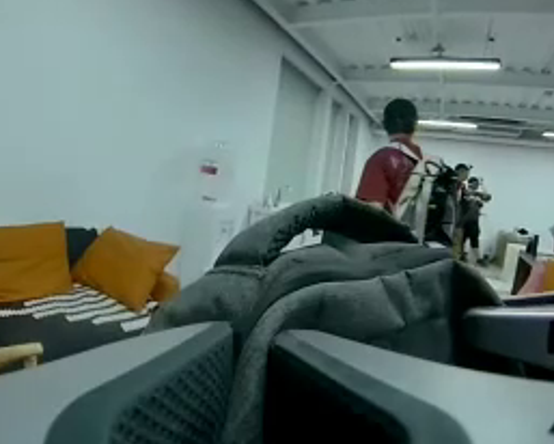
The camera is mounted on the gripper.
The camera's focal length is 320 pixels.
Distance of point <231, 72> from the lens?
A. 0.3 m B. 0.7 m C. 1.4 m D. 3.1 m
D
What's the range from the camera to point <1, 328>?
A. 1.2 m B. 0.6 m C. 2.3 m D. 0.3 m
A
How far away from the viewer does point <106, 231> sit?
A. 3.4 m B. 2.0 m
B
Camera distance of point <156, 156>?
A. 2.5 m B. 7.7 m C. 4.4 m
A
